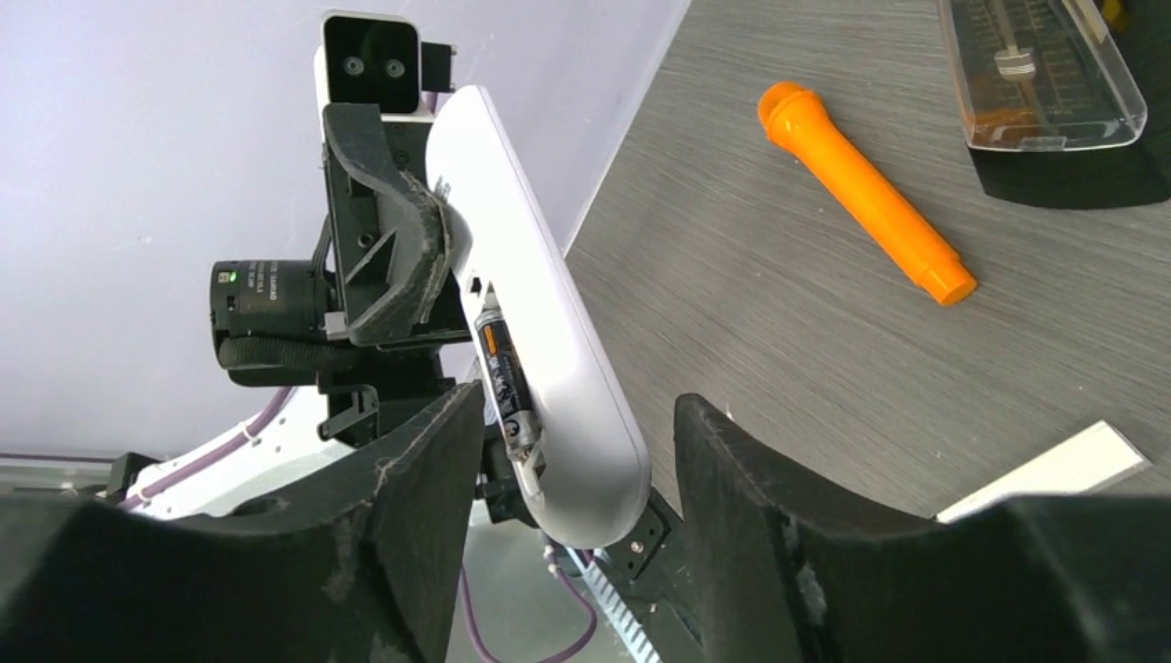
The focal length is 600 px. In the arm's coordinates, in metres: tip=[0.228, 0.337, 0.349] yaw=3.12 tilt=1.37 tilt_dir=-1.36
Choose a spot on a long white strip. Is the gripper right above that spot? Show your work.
Long white strip: at (1095, 459)
Spot straight below the gripper: (576, 401)
Gap right in the picture ≈ 0.053 m
Gap up in the picture ≈ 0.014 m (measured parallel to the ground, though from here the point appears below the landing spot)
Picture right, in the arm's axes = (cos(yaw), sin(yaw)) = (cos(3.12), sin(3.12)) = (-1.000, 0.022)
Picture up, in the arm's axes = (-sin(yaw), cos(yaw)) = (-0.022, -1.000)
Move = gap right × picture right + gap up × picture up = 0.053 × (-1.000, 0.022) + 0.014 × (-0.022, -1.000) = (-0.053, -0.013) m
Goal = tip + move = (0.228, 0.337) + (-0.053, -0.013) = (0.175, 0.324) m
Length of the move = √((-0.053)² + (-0.013)²) = 0.055 m
Lined up (within 0.02 m)? 0.055 ≥ 0.02, so no
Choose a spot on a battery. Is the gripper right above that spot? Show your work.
Battery: at (506, 373)
Spot straight below the gripper: (576, 401)
Gap right in the picture ≈ -0.008 m
Gap up in the picture ≈ 0.006 m
Picture right, in the arm's axes = (cos(yaw), sin(yaw)) = (cos(3.12), sin(3.12)) = (-1.000, 0.022)
Picture up, in the arm's axes = (-sin(yaw), cos(yaw)) = (-0.022, -1.000)
Move = gap right × picture right + gap up × picture up = -0.008 × (-1.000, 0.022) + 0.006 × (-0.022, -1.000) = (0.008, -0.006) m
Goal = tip + move = (0.228, 0.337) + (0.008, -0.006) = (0.236, 0.331) m
Length of the move = √(0.008² + (-0.006)²) = 0.010 m
Lined up (within 0.02 m)? 0.010 < 0.02, so yes
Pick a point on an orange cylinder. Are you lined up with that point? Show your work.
Orange cylinder: at (802, 131)
Spot straight below the gripper: (576, 401)
Gap right in the picture ≈ -0.058 m (measured parallel to the ground, though from here the point appears right of the landing spot)
Gap up in the picture ≈ 0.282 m
Picture right, in the arm's axes = (cos(yaw), sin(yaw)) = (cos(3.12), sin(3.12)) = (-1.000, 0.022)
Picture up, in the arm's axes = (-sin(yaw), cos(yaw)) = (-0.022, -1.000)
Move = gap right × picture right + gap up × picture up = -0.058 × (-1.000, 0.022) + 0.282 × (-0.022, -1.000) = (0.052, -0.283) m
Goal = tip + move = (0.228, 0.337) + (0.052, -0.283) = (0.280, 0.054) m
Length of the move = √(0.052² + (-0.283)²) = 0.288 m
Lined up (within 0.02 m)? 0.288 ≥ 0.02, so no
